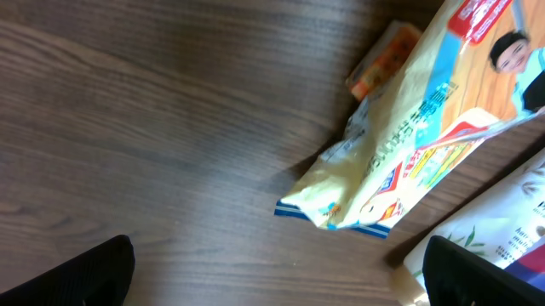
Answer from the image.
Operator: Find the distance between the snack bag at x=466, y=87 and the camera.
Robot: 12.7 cm
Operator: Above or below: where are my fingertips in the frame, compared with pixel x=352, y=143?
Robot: below
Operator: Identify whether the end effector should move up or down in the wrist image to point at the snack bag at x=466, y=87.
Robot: up
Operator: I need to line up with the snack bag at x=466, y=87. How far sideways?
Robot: right by 9.0 cm
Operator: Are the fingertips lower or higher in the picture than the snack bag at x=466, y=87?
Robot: lower
